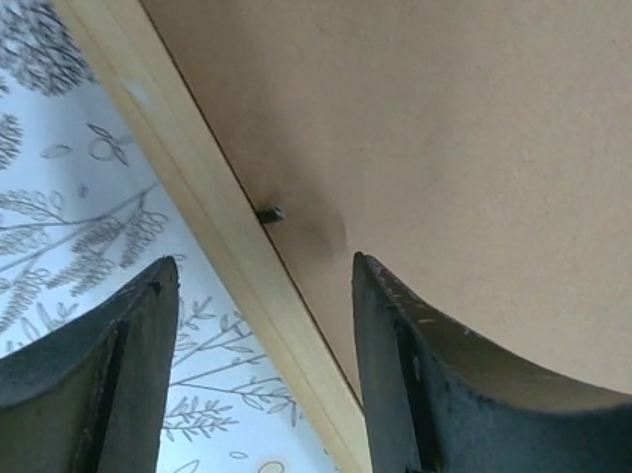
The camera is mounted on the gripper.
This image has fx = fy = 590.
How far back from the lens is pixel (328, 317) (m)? Looks like 0.173 m.
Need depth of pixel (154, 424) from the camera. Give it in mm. Somewhere near 116 mm.
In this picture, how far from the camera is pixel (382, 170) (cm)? Around 15.5 cm.
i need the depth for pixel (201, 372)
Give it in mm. Maybe 179 mm.
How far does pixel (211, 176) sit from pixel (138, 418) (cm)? About 5.9 cm.
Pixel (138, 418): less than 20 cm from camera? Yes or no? Yes
